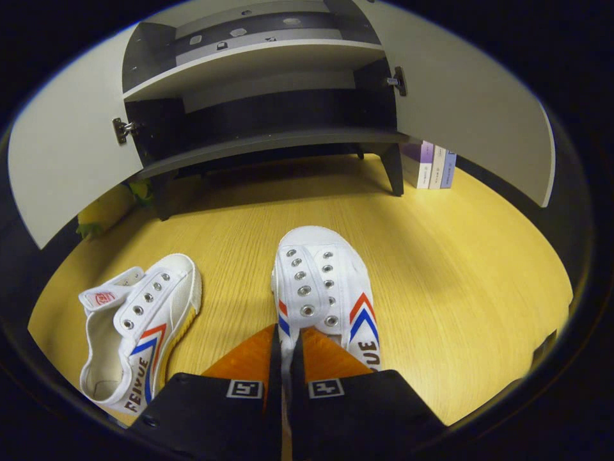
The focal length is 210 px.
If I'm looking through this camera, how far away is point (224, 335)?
Around 6.4 inches.

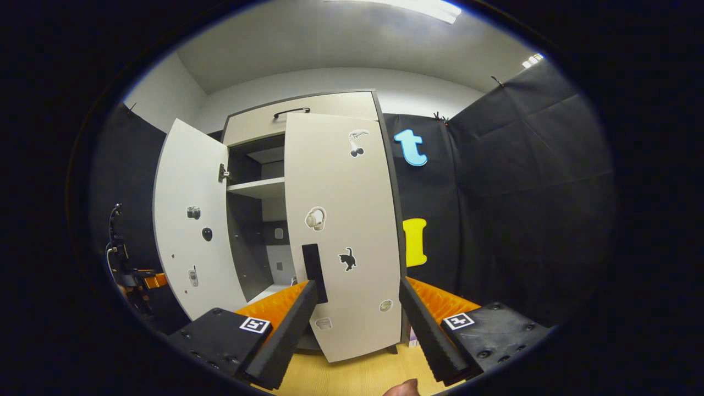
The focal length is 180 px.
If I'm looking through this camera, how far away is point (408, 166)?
Around 41.1 inches.

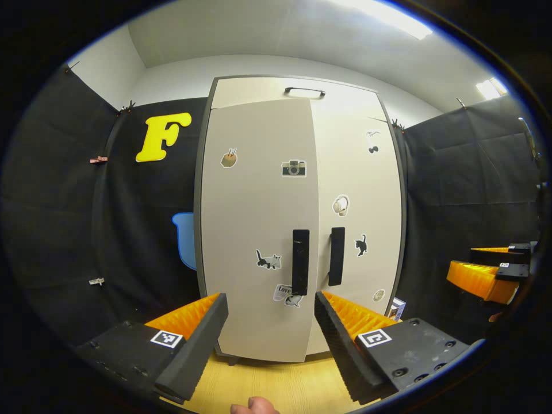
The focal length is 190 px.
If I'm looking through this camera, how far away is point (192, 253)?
Around 29.8 inches.

